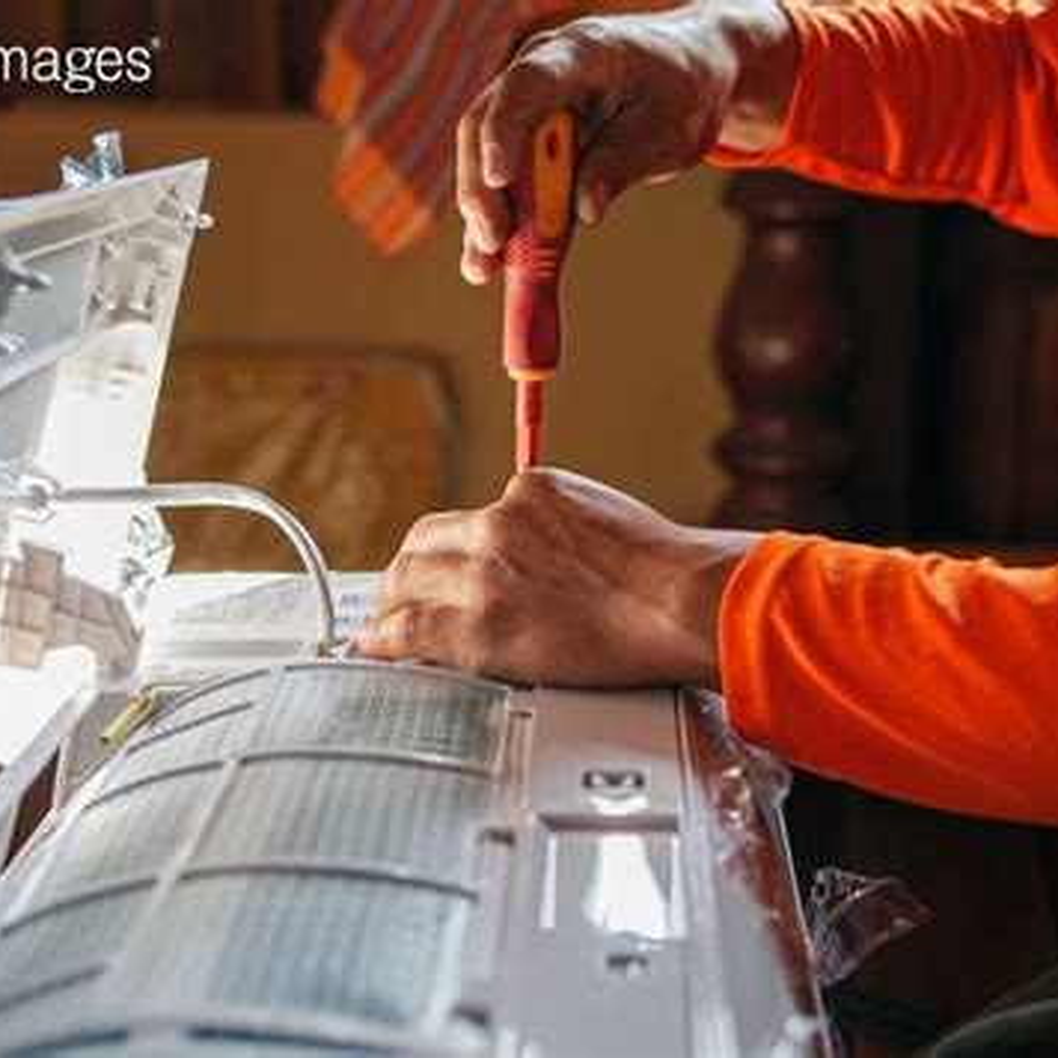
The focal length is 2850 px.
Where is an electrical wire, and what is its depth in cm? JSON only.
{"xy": [224, 500], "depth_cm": 132.3}
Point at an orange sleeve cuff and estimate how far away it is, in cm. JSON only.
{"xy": [747, 640], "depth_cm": 121.6}
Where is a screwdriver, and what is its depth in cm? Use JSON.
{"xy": [536, 274], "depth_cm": 134.3}
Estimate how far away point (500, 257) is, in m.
1.370
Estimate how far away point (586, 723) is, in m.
1.220
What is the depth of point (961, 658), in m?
1.191
